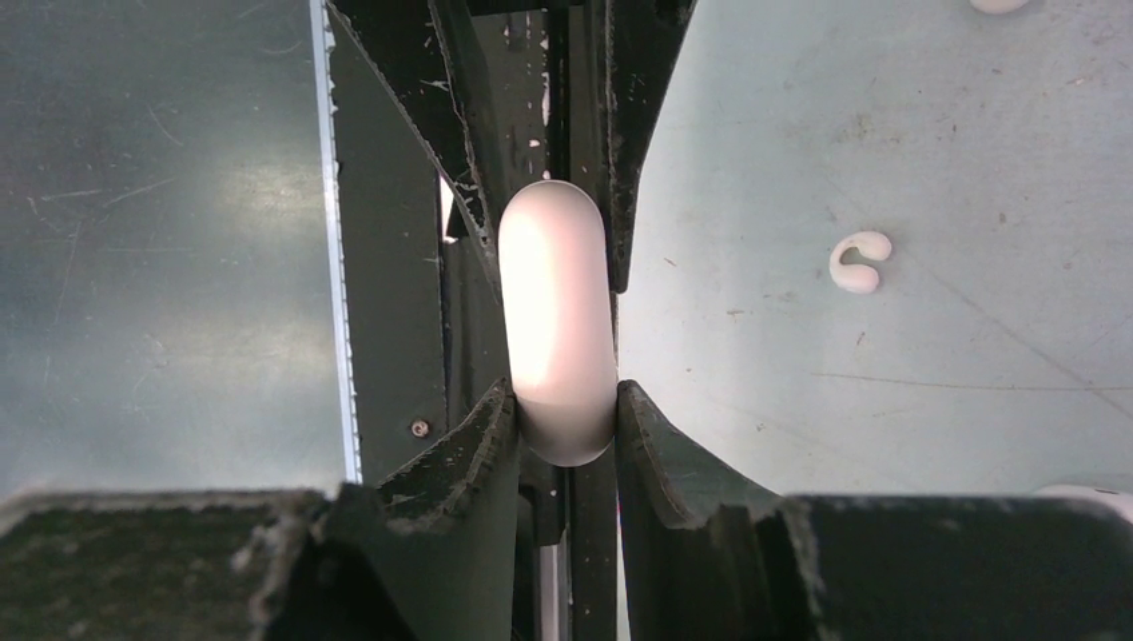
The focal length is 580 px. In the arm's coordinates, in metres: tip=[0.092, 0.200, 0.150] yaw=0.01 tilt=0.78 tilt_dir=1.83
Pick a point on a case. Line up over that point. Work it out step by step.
Case: pixel (557, 321)
Spot straight below the gripper: (568, 390)
Offset right in the picture ~ 0.004 m
Offset up in the picture ~ 0.021 m
Picture right, in the arm's axes = (cos(yaw), sin(yaw)) = (cos(0.01), sin(0.01)) = (1.000, 0.010)
Picture up, in the arm's axes = (-sin(yaw), cos(yaw)) = (-0.010, 1.000)
Move = offset right * picture right + offset up * picture up = 0.004 * (1.000, 0.010) + 0.021 * (-0.010, 1.000) = (0.004, 0.021) m
Target = tip + move = (0.092, 0.200) + (0.004, 0.021) = (0.096, 0.221) m
Length of the move = sqrt(0.004**2 + 0.021**2) = 0.021 m
Lined up before moving (within 0.02 m)? 0.021 >= 0.02, so no
